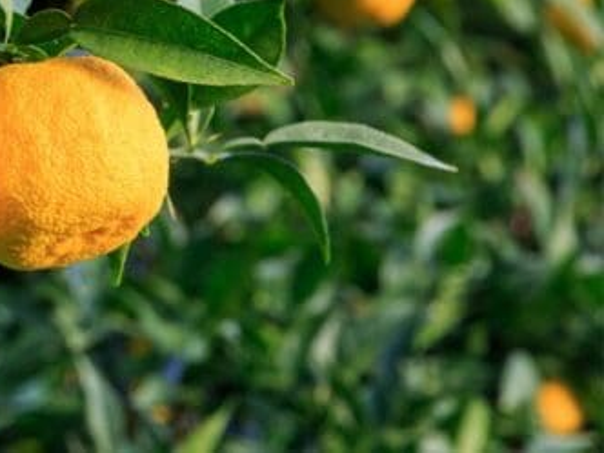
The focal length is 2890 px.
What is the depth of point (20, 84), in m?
0.940
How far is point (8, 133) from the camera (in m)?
0.934
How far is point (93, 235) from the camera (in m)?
0.960
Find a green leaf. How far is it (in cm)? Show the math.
Location: (168, 42)
Opposite edges: (75, 13), (291, 80)
Size in the image = sqrt((291 - 75)^2 + (80 - 13)^2) = 226 px
True size: about 7.6 cm
Distance = focal length * true size / size in the image = 2890 * 7.6 / 226 = 97.2 cm
